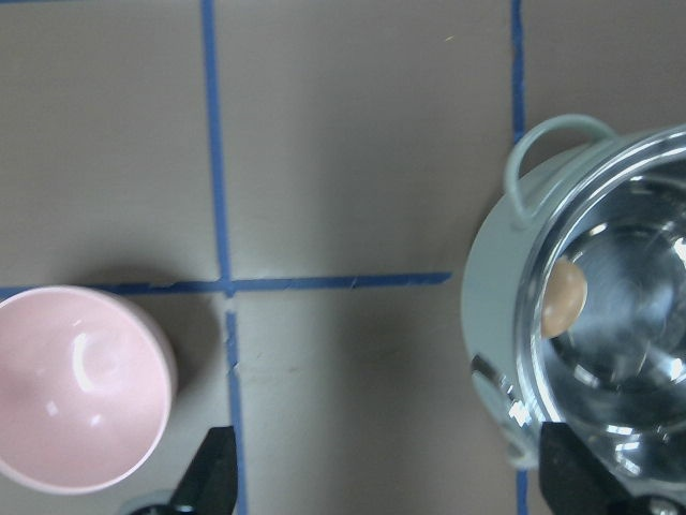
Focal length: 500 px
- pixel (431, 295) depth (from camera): 44.2 cm
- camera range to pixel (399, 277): 43.9 cm
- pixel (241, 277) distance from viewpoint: 43.5 cm
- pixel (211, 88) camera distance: 42.3 cm
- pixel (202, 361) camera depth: 43.6 cm
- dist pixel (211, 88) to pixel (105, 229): 15.4 cm
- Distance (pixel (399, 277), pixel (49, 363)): 29.6 cm
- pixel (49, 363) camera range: 39.7 cm
